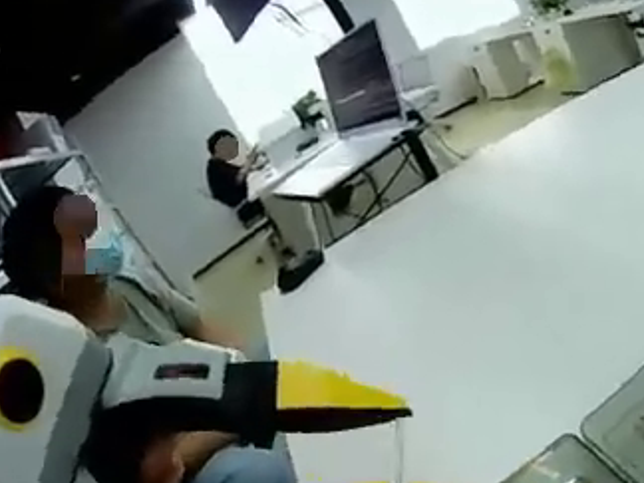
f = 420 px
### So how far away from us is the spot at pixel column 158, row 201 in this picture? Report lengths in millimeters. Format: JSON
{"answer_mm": 4562}

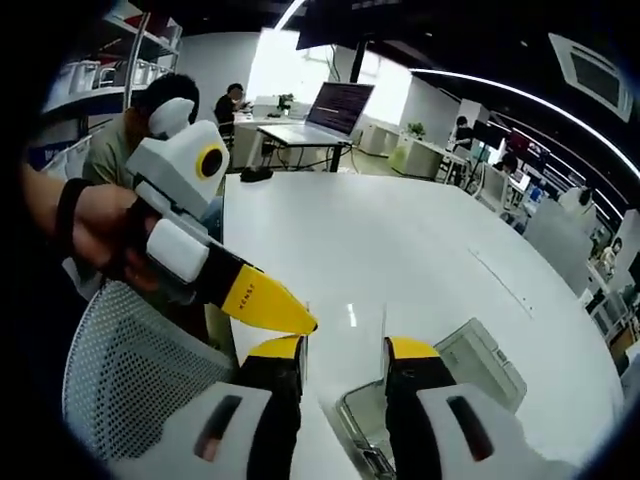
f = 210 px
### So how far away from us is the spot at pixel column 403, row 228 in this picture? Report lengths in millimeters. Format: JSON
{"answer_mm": 511}

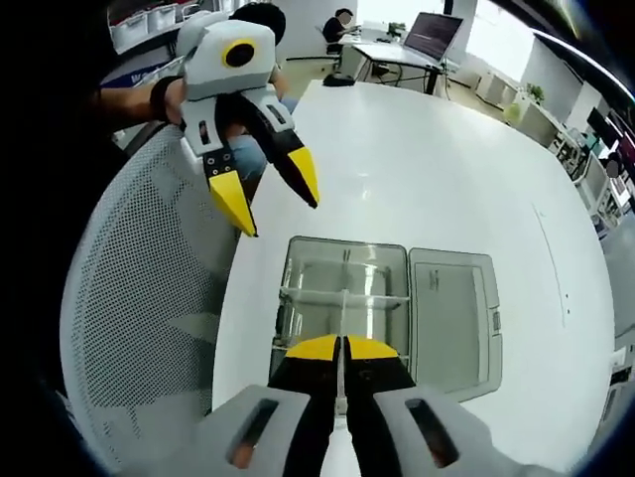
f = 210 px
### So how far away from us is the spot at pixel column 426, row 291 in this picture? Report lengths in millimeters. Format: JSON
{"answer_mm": 193}

